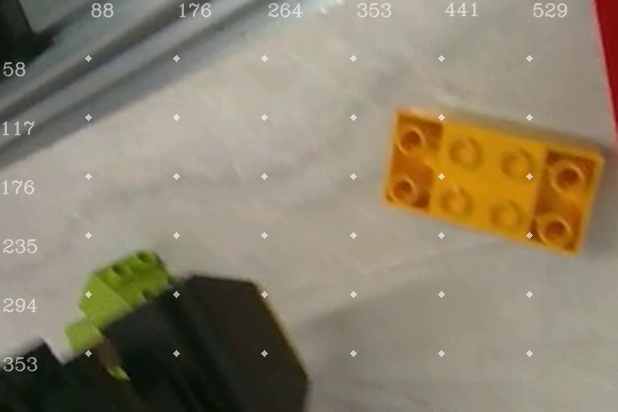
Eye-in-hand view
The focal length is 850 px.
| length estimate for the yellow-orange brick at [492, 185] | 63 millimetres |
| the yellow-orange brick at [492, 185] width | 31 millimetres |
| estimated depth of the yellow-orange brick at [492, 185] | 253 millimetres |
